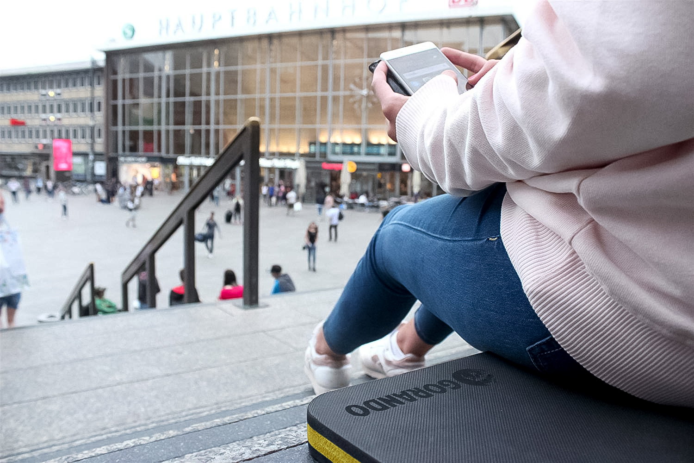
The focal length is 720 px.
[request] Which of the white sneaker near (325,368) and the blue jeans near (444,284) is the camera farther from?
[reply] The white sneaker.
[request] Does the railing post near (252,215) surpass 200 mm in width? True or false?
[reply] False.
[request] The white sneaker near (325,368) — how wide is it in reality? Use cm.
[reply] ~11 cm.
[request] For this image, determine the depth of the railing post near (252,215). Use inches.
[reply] ~130 in.
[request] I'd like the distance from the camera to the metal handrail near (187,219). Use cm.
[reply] ~349 cm.
